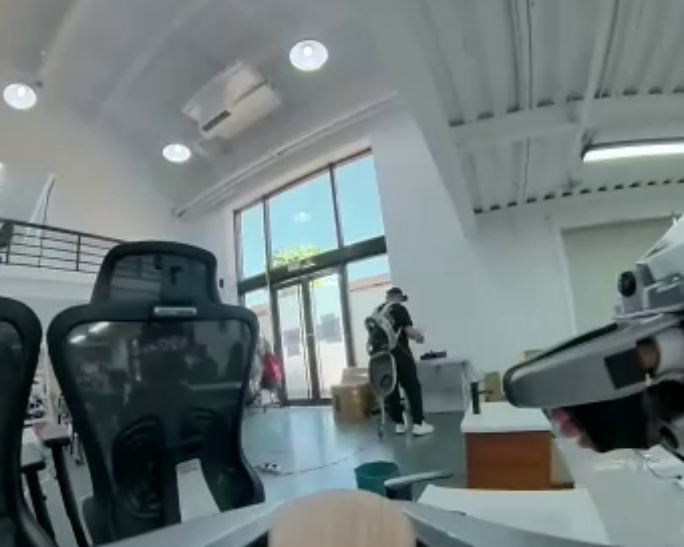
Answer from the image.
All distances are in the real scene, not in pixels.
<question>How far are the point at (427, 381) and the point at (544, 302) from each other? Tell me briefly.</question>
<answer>~1.80 m</answer>
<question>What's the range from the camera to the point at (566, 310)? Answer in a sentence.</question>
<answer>The depth is 3.28 m.</answer>
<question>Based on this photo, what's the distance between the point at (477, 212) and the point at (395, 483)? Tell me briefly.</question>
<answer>Estimated: 4.19 m.</answer>
